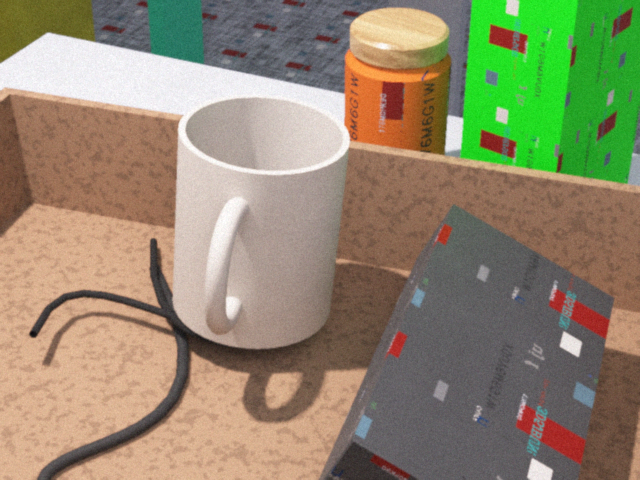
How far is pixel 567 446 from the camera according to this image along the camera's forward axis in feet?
1.71

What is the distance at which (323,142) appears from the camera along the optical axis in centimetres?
62.7

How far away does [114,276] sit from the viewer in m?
0.69

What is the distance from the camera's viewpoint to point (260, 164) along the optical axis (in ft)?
2.13

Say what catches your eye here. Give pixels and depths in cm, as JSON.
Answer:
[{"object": "mug", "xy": [260, 217], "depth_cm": 57.5}]

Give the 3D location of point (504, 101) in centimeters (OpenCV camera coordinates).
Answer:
(9.6, -7.2, 65.8)

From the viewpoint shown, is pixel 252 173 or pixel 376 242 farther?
pixel 376 242

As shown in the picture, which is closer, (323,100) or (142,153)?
(142,153)

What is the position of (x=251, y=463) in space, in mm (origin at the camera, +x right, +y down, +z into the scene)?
(-31, 101, 571)

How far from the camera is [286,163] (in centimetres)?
64.7

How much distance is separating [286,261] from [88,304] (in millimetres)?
136

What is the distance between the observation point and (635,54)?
688 millimetres

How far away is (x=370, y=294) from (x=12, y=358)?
19.0 centimetres

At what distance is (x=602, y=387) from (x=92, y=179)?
31.2cm

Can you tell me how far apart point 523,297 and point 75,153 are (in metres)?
0.28

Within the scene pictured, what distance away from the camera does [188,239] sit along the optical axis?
0.60 metres

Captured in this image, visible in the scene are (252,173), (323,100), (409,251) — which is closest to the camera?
(252,173)

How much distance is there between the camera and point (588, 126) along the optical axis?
0.67 m
